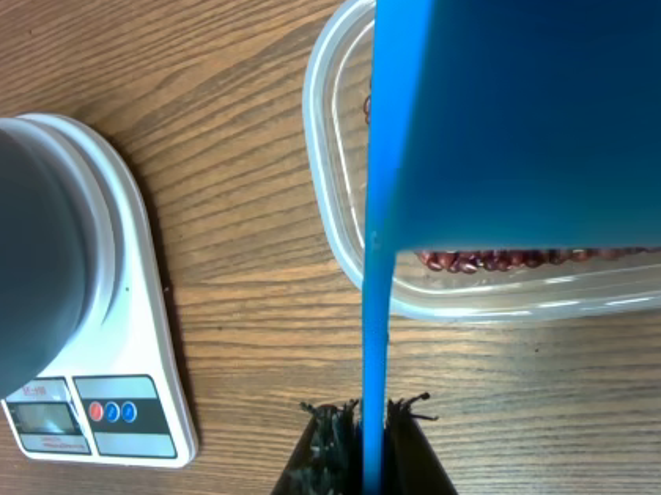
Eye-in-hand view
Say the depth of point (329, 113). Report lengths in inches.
7.0
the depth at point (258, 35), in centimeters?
26.7
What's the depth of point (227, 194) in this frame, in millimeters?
288
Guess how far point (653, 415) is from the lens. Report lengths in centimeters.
20.4
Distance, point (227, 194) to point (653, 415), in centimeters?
23.4
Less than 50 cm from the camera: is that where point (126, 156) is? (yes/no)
Yes
